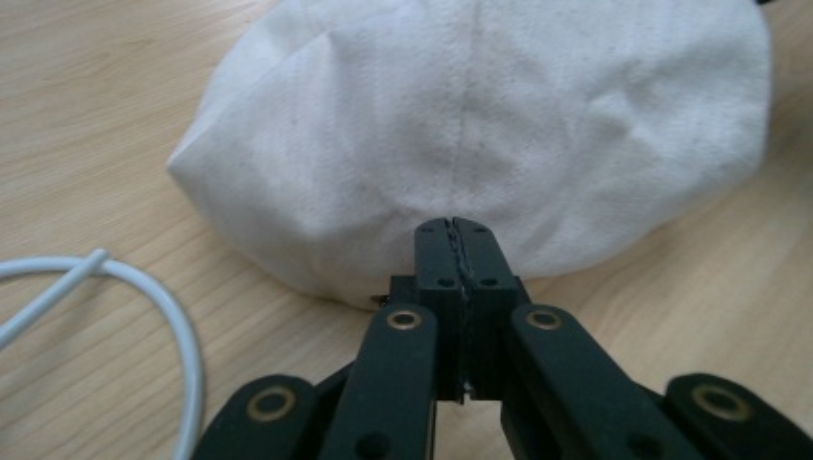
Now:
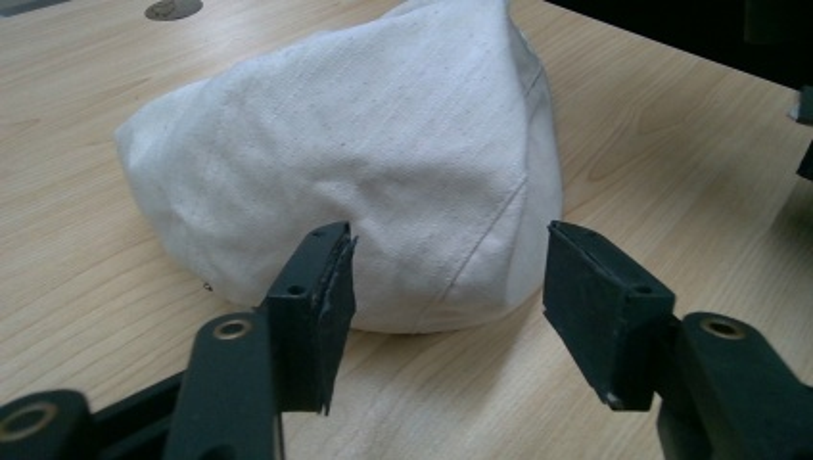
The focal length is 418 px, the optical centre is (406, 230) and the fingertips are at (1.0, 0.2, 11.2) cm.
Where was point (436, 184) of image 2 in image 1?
[700, 67]
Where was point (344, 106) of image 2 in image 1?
[589, 6]
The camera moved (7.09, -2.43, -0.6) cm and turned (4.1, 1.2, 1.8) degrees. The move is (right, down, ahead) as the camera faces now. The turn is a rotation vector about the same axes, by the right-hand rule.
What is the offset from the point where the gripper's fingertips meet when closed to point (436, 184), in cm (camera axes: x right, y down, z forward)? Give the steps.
In image 1: (700, 67)
Lens distortion: small
Without the rotation = (700, 67) rotated by (-4.1, -1.2, -1.8) degrees = (675, 94)
Disparity in x = 675 - 436 = 239 px
Pixels from centre = 675 - 406 = 269 px
Depth = (focal length * move right - pixels from centre * move ahead) / disparity = (418 * 7.09 - 269 * (-0.6)) / 239 = (2963.62 - (-161.4)) / 239 = 3125.02 / 239 = 13.1 cm
Right of the camera = (x - centre x) * depth / focal length = (436 - 406) * 13.1 / 418 = 0.9 cm
Down from the camera = (y - centre y) * depth / focal length = (184 - 230) * 13.1 / 418 = -1.4 cm
Offset = (right, down, depth) - fingertips = (0.9, -1.4, 13.1) - (1.0, 0.2, 11.2) = (-0.1, -1.6, 1.9) cm
If I closed now, would that point be between the fingertips? no
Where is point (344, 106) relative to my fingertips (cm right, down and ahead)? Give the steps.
In image 1: (589, 6)
Lens distortion: small
Without the rotation = (589, 6) rotated by (-4.1, -1.2, -1.8) degrees = (566, 40)
Disparity in x = 566 - 344 = 222 px
Pixels from centre = 566 - 406 = 160 px
Depth = (focal length * move right - pixels from centre * move ahead) / disparity = (418 * 7.09 - 160 * (-0.6)) / 222 = (2963.62 - (-96)) / 222 = 3059.62 / 222 = 13.8 cm
Right of the camera = (x - centre x) * depth / focal length = (344 - 406) * 13.8 / 418 = -2.0 cm
Down from the camera = (y - centre y) * depth / focal length = (106 - 230) * 13.8 / 418 = -4.1 cm
Offset = (right, down, depth) - fingertips = (-2.0, -4.1, 13.8) - (1.0, 0.2, 11.2) = (-3.0, -4.3, 2.6) cm
If I closed now, would that point be between the fingertips? no
